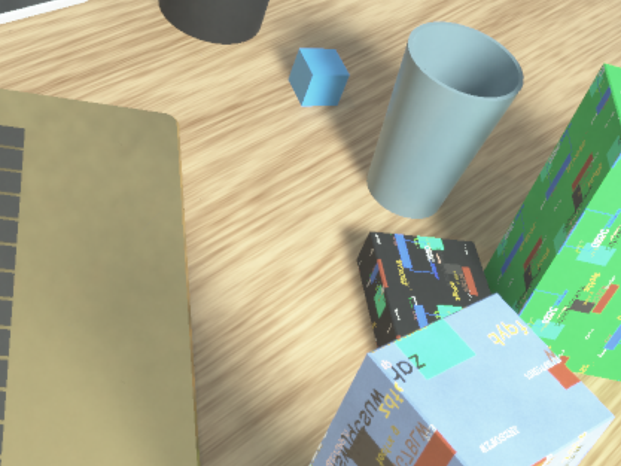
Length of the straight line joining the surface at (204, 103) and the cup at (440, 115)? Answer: About 17.1 cm.
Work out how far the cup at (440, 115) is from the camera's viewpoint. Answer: About 70.1 cm.
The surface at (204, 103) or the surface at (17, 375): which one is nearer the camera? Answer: The surface at (17, 375).
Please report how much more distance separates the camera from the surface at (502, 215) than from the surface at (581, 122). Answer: About 15.0 cm.
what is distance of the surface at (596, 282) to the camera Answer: About 65.9 cm.
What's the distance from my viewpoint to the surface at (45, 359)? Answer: About 59.4 cm.
